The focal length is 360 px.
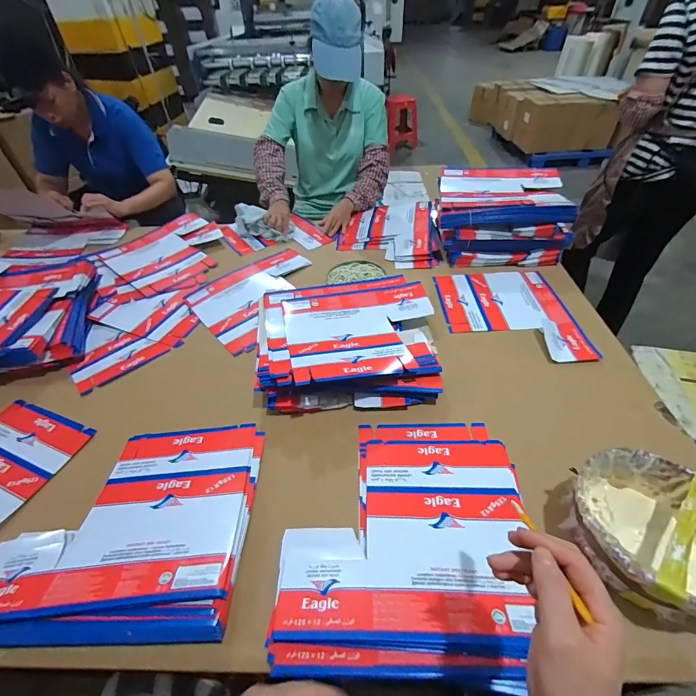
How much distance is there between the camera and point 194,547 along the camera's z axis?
0.504m

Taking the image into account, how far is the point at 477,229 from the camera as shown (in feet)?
3.266

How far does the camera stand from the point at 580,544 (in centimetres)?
47.8

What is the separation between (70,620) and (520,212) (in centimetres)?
118.4

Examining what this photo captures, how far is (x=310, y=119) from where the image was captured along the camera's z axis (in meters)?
1.318

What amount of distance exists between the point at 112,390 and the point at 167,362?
12.5cm

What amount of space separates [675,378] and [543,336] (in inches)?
17.83

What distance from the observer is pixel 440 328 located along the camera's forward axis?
2.857ft

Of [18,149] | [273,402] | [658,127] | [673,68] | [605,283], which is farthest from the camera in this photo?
[18,149]

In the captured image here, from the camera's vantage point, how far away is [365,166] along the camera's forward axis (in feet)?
4.498

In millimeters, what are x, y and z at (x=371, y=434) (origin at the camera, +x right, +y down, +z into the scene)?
(43, 161, 667)

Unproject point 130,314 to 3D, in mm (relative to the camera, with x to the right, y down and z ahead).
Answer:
(-593, -91, 979)

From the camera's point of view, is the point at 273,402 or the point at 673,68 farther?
the point at 673,68

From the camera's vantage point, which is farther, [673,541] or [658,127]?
[658,127]

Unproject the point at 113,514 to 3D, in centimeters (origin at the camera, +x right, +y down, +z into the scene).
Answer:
(-36.4, 25.9, 55.7)

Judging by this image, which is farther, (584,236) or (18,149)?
(18,149)

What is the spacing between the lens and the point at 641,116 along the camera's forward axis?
3.674 feet

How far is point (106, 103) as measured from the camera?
133.3 cm

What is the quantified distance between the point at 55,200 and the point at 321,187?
3.070ft

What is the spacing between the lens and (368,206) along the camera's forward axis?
1.346 meters

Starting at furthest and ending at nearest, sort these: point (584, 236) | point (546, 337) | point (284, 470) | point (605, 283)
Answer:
point (605, 283) > point (584, 236) > point (546, 337) > point (284, 470)

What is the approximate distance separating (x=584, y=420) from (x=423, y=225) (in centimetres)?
76.1

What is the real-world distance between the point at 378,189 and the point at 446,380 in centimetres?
87.3
